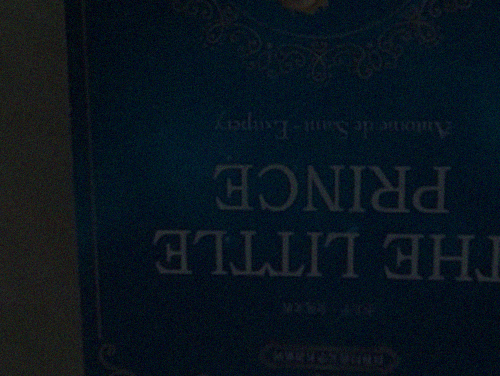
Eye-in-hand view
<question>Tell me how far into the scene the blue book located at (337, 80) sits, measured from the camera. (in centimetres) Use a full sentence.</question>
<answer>In this image, the depth of the blue book located at (337, 80) is roughly 17cm.</answer>
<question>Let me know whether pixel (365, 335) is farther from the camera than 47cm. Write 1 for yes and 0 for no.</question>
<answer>0</answer>
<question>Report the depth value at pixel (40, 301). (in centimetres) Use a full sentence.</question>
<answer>The distance from the camera to pixel (40, 301) comes out to 22cm.</answer>
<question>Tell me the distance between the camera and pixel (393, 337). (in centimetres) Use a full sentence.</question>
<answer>The distance from the camera to pixel (393, 337) comes out to 19cm.</answer>
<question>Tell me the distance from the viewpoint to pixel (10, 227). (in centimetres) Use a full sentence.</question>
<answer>Pixel (10, 227) has a depth from the camera of 21cm.</answer>
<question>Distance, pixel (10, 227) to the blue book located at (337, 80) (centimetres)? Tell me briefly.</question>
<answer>Straight-line distance, pixel (10, 227) to the blue book located at (337, 80): 12cm.</answer>
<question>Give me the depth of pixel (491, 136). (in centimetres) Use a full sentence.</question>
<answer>The camera sees pixel (491, 136) at a depth of 17cm.</answer>
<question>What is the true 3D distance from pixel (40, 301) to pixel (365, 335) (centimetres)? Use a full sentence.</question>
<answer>The real-world distance between pixel (40, 301) and pixel (365, 335) is approximately 11cm.</answer>
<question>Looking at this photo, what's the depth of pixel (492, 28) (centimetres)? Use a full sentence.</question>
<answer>From the lens, pixel (492, 28) is about 16cm away.</answer>
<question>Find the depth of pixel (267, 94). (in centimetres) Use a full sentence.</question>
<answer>Pixel (267, 94) lies at roughly 17cm from the camera.</answer>
